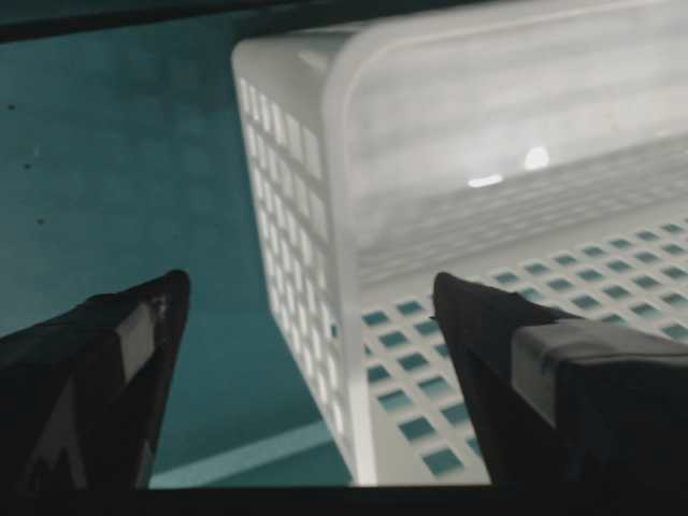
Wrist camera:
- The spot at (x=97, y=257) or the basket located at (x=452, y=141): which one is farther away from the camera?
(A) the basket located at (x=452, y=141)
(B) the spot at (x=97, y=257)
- (A) the basket located at (x=452, y=141)
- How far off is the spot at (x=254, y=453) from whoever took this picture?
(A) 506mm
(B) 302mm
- (B) 302mm
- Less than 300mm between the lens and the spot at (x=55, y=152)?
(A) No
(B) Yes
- (B) Yes
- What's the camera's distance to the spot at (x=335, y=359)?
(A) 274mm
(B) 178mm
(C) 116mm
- (B) 178mm
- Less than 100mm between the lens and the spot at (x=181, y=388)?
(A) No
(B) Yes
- (A) No
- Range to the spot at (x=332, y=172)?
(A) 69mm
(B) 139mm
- (B) 139mm
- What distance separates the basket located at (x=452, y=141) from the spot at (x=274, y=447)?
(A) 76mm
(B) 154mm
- (B) 154mm
